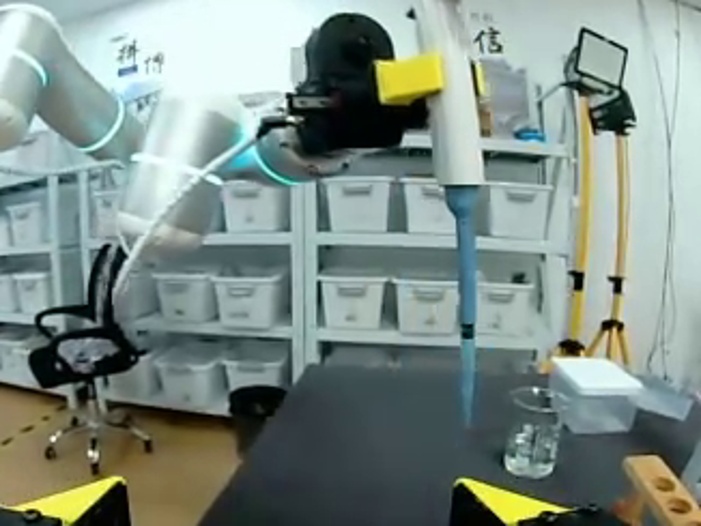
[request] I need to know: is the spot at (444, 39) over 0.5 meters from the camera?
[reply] No.
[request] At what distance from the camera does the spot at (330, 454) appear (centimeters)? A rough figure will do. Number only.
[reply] 47
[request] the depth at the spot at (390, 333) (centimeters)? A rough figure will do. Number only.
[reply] 193
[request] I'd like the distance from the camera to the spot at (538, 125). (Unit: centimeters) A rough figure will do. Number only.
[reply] 223
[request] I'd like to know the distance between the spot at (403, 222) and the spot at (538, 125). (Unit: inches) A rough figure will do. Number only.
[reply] 40
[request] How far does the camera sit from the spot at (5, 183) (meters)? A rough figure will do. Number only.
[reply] 2.16
